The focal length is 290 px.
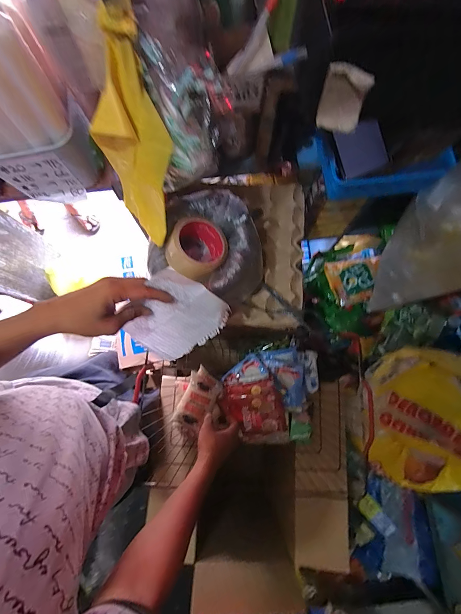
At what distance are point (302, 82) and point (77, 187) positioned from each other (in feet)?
1.319

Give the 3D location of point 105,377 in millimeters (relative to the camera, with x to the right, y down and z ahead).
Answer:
(-324, 183, 746)

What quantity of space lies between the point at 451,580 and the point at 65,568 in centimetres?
117.5

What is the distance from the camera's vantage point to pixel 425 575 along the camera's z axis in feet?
2.978

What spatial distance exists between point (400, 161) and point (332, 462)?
25.02 inches

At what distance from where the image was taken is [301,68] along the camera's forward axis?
0.336 m

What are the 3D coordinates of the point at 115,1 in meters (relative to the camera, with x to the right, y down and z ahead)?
(-0.102, -0.272, 0.255)

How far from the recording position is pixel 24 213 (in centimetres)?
143.3

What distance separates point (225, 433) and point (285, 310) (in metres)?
0.292

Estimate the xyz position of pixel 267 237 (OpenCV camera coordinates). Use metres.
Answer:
(0.074, -0.138, 0.571)

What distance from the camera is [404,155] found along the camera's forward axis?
0.489 metres

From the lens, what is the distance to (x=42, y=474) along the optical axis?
249 mm

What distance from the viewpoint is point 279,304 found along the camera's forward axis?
0.547m

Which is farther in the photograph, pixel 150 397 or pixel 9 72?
pixel 150 397

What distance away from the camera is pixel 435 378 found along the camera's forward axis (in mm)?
664

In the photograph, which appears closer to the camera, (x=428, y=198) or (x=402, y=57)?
(x=402, y=57)

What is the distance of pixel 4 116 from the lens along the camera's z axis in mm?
360

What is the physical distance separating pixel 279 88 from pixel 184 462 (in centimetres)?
70.7

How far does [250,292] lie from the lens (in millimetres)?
550

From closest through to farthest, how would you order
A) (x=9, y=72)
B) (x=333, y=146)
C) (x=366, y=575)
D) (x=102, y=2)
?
(x=102, y=2)
(x=9, y=72)
(x=333, y=146)
(x=366, y=575)

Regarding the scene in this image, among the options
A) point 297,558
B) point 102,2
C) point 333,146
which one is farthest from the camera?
point 297,558

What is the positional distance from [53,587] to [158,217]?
41.2cm

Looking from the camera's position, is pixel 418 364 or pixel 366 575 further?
pixel 366 575
